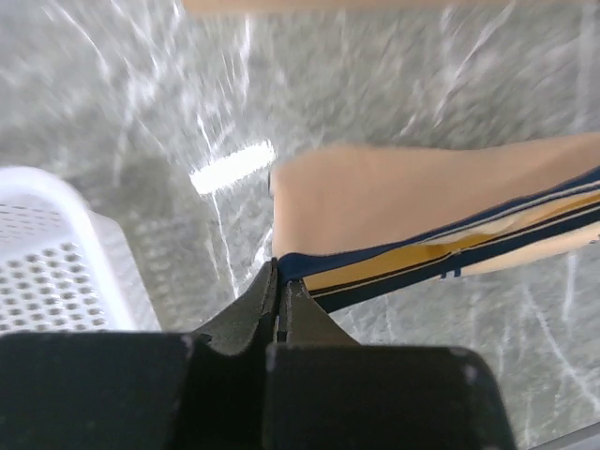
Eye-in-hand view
Q: What is the distance between the camera and the surface at (262, 145)? [mm] Number only.
A: 287
Q: Estimate the camera's range to the surface at (105, 127). [mm] Number only.
A: 284
Q: Tell me how far into the scene the surface at (102, 164) sits, measured from the camera. [mm] Number only.
A: 289
Q: distance camera the surface at (555, 319)
[mm] Number only.
A: 309
Q: Please estimate how far the surface at (555, 319) lies from the surface at (102, 164). [mm] Number only.
A: 396
